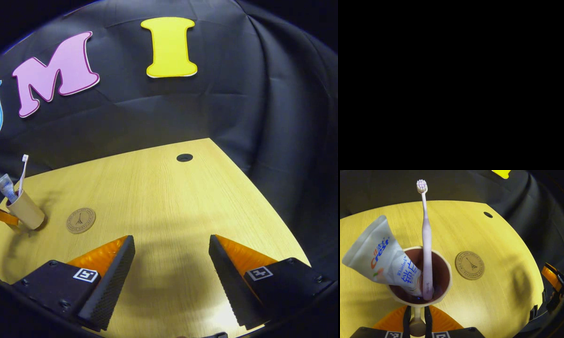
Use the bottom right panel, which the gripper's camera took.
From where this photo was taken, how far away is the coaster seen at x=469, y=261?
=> ~28.6 cm
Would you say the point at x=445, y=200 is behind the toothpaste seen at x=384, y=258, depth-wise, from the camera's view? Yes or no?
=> yes
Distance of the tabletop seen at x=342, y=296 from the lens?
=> ~11.3 cm
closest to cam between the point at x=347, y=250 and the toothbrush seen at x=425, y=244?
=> the toothbrush seen at x=425, y=244
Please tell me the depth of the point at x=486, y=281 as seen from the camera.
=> ~27.5 cm
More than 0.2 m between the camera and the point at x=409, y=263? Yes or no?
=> no
